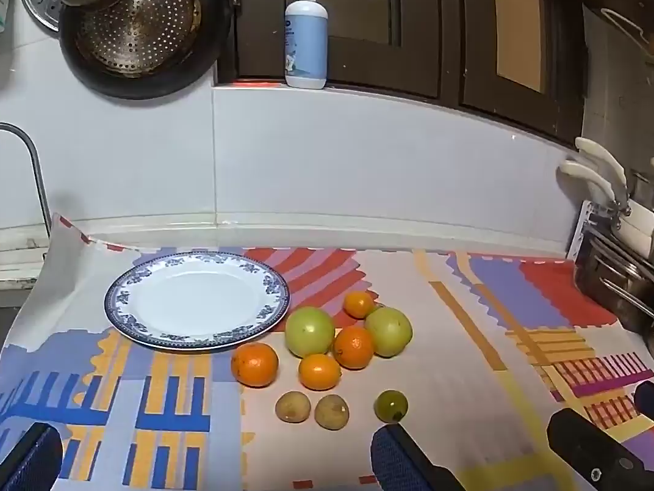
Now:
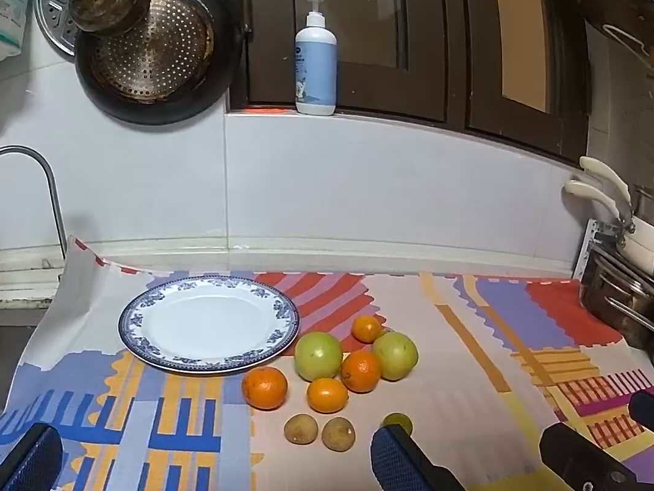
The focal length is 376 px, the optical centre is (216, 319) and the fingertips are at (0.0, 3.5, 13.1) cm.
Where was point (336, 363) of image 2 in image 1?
[328, 339]
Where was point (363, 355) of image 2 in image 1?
[356, 331]
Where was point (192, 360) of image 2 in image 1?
[180, 337]
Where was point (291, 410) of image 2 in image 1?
[283, 387]
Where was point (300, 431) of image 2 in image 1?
[292, 409]
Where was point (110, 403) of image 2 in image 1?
[96, 383]
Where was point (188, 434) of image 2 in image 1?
[176, 413]
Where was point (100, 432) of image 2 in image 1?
[86, 413]
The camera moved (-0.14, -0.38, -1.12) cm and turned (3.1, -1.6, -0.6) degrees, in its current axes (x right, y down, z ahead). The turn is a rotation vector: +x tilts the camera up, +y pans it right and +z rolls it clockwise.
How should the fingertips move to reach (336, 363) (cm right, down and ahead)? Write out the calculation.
Same point in image 1: (328, 339)
Lens distortion: small
Corrected for the turn = (328, 339) rotated by (-3.1, 1.6, 0.6) degrees = (340, 361)
Parallax in x = 340 - 336 = 4 px, too small to triangulate
Depth: about 35.0 cm
Right of the camera: about 11.6 cm
Down from the camera: about 4.3 cm
Offset = (right, down, depth) - fingertips = (11.6, 4.3, 35.0) - (0.0, 3.5, 13.1) = (11.6, 0.8, 21.9) cm
Between the fingers? no
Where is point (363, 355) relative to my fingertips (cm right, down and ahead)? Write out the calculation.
Same point in image 1: (356, 331)
Lens distortion: small
Corrected for the turn = (356, 331) rotated by (-3.1, 1.6, 0.6) degrees = (368, 353)
Parallax in x = 368 - 363 = 5 px, too small to triangulate
Depth: about 34.2 cm
Right of the camera: about 14.2 cm
Down from the camera: about 3.5 cm
Offset = (right, down, depth) - fingertips = (14.2, 3.5, 34.2) - (0.0, 3.5, 13.1) = (14.2, 0.0, 21.1) cm
Between the fingers? no
